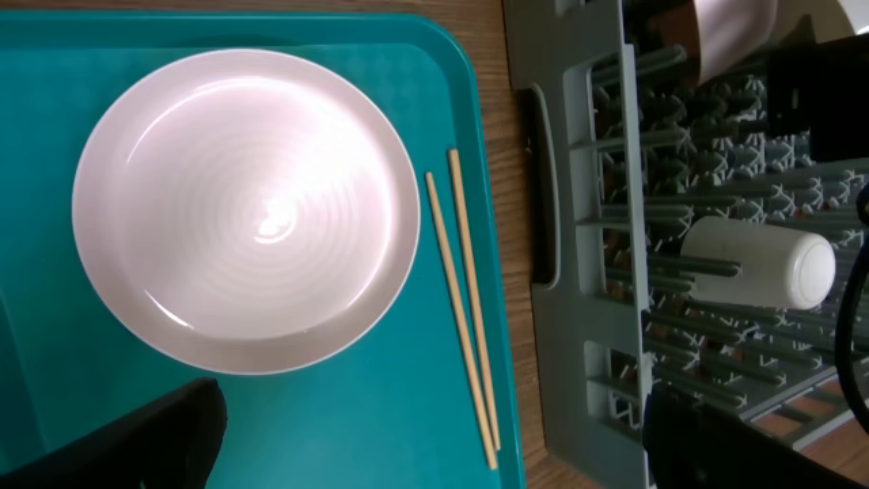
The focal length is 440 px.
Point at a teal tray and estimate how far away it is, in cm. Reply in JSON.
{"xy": [360, 421], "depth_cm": 30.6}
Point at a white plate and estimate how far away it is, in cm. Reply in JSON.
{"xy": [246, 194], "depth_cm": 26.0}
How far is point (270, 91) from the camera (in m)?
0.26
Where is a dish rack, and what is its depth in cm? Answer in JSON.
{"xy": [659, 156], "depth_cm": 38.9}
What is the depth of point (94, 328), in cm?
23.8
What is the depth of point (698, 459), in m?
0.08
